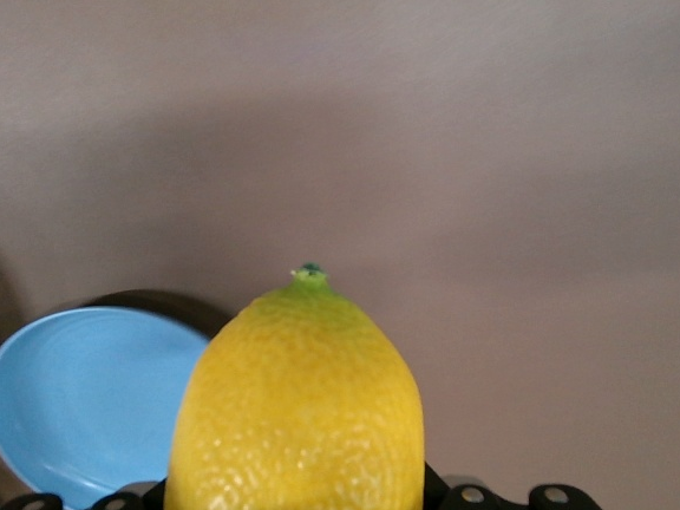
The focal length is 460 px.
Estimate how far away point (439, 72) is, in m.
0.26
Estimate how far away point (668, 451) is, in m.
0.37
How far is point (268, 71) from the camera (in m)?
0.26
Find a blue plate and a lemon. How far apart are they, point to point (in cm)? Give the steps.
Blue plate: at (82, 392), depth ~ 33.4 cm
Lemon: at (296, 453), depth ~ 8.5 cm
Offset in the image plane ~ 19.0 cm
Depth offset = 33.4 - 8.5 = 24.9 cm
Total distance = sqrt(offset in the image plane**2 + depth offset**2) = sqrt(19.0**2 + 24.9**2) = 31.3 cm
